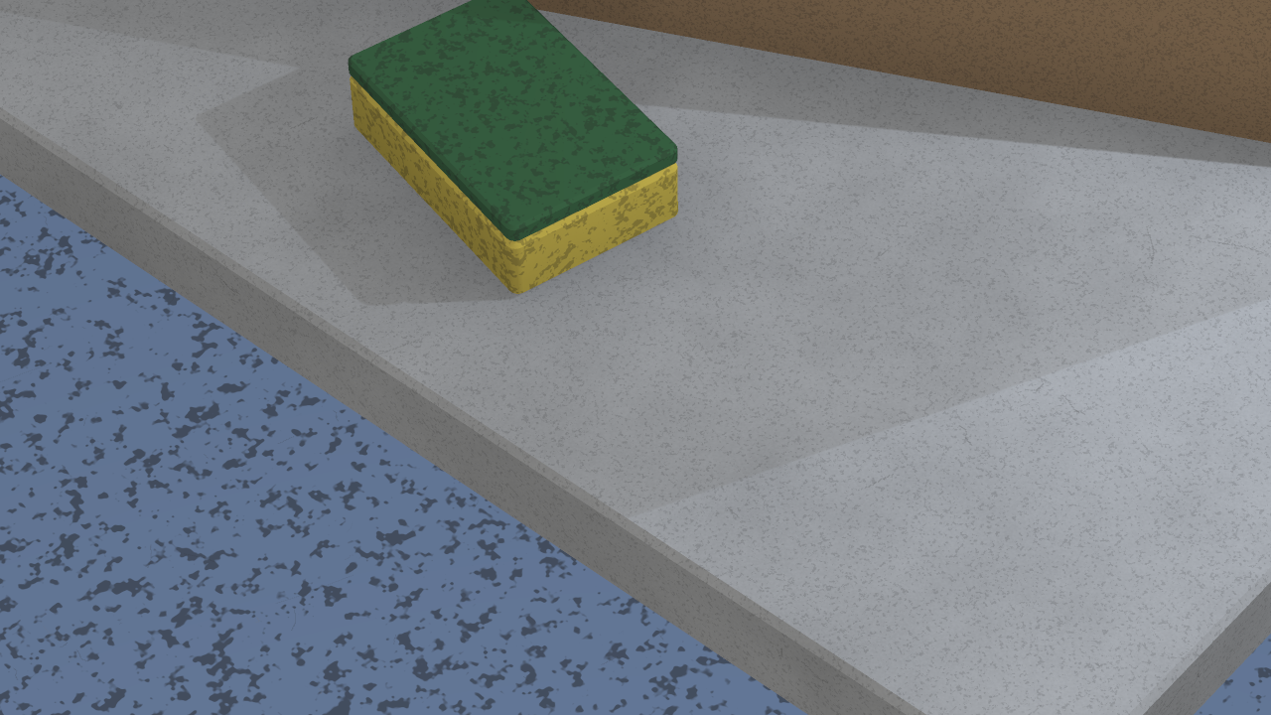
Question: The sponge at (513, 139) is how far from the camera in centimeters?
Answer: 97.5 cm.

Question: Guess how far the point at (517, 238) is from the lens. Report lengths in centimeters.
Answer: 95.4 cm.

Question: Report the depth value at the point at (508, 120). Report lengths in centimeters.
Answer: 98.0 cm.

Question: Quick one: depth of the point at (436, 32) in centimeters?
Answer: 100.5 cm.

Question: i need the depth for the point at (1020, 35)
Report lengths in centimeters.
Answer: 100.6 cm.

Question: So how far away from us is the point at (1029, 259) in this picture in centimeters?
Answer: 97.8 cm.

